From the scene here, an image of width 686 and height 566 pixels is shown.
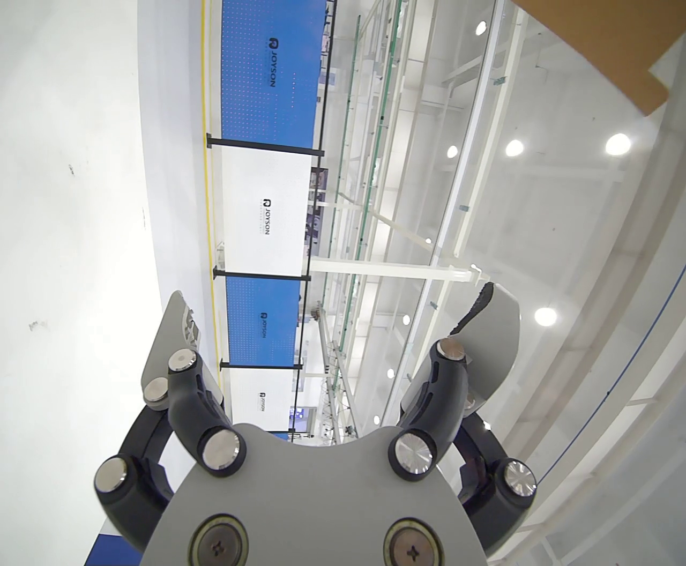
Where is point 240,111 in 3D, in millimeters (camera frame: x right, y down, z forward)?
(-846, -1641, 2471)

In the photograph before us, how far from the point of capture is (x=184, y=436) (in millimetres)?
65

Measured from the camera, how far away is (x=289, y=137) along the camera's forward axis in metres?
2.613

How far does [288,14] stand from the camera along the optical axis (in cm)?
215.6

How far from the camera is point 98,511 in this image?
0.975ft

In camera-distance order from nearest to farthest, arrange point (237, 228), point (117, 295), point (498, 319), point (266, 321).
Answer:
point (498, 319)
point (117, 295)
point (237, 228)
point (266, 321)

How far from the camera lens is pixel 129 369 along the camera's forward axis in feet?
1.222

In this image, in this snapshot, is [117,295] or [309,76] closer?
[117,295]

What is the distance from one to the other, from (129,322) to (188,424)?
0.389 meters

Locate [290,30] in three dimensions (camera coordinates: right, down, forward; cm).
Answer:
(-31.5, -228.0, 221.2)

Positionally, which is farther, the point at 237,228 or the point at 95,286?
the point at 237,228

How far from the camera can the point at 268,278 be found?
10.744ft

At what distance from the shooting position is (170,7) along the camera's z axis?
1.510 m

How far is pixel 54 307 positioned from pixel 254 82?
9.477 ft

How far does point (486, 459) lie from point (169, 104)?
237.3cm

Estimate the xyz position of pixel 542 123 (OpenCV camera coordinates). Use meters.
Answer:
(2.676, -1.905, 2.841)

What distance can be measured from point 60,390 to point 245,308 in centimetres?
326.2

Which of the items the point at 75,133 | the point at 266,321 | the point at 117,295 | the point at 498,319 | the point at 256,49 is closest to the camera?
the point at 498,319

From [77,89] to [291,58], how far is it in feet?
9.207

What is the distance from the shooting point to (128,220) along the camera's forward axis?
34.8cm

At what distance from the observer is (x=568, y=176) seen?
2.661 meters

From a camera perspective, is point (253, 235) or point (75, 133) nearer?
point (75, 133)

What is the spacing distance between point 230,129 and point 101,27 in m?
2.680
